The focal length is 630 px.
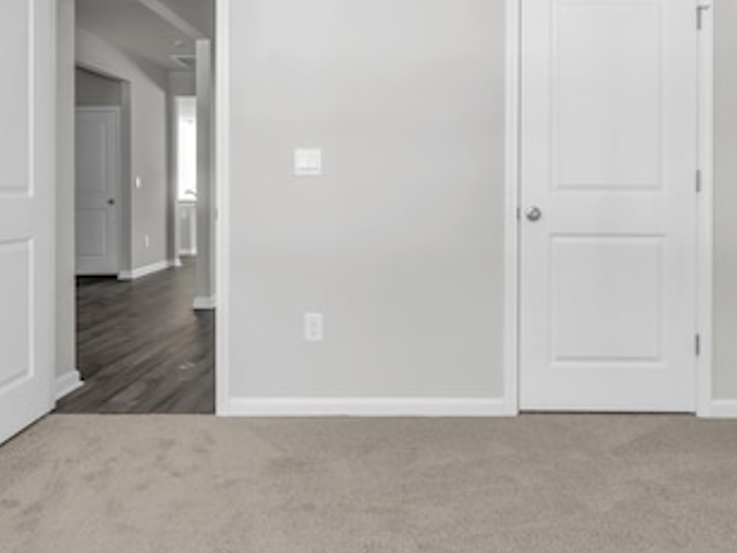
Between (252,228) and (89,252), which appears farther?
(89,252)

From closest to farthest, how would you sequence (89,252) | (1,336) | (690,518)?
1. (690,518)
2. (1,336)
3. (89,252)

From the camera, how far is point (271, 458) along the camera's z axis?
98.5 inches

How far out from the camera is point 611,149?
2.68 metres

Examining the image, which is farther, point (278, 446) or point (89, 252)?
point (89, 252)

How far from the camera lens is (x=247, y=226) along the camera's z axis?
284 cm

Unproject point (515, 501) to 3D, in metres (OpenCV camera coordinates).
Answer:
(0.48, 0.70, 2.12)

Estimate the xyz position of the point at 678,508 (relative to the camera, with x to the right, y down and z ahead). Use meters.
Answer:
(0.98, 0.71, 2.05)

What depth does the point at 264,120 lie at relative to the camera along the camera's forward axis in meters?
2.76

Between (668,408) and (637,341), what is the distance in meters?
0.32

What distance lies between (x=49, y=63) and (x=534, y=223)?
7.39ft

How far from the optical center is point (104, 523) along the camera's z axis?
2078 millimetres

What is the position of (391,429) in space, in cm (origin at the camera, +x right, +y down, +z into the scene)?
(11, 61, 274)

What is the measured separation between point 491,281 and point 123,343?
278cm

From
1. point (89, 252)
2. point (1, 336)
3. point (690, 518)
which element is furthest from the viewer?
point (89, 252)

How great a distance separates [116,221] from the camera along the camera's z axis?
7741 mm

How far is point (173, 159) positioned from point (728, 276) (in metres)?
7.98

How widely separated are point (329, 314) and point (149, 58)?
6369 mm

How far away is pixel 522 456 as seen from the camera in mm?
2462

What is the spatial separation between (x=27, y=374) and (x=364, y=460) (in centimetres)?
147

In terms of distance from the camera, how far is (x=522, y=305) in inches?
111

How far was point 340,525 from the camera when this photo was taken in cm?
201

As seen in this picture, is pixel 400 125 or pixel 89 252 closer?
pixel 400 125
